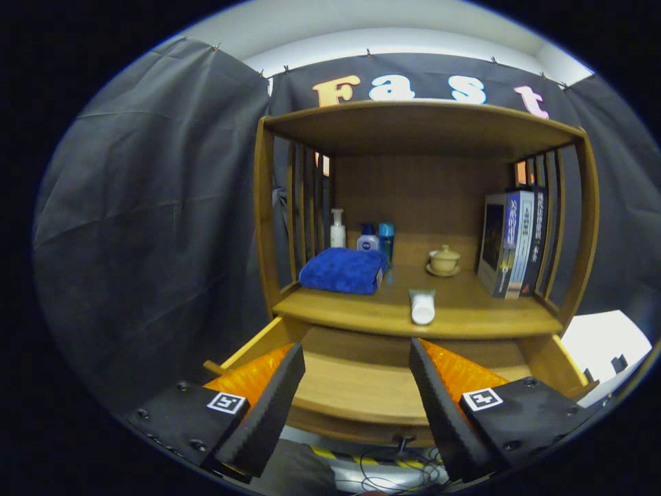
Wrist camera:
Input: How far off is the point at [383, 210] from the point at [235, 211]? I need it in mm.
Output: Around 692 mm
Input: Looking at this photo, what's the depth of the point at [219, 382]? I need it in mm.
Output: Around 84 mm
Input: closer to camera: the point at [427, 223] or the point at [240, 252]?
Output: The point at [427, 223]
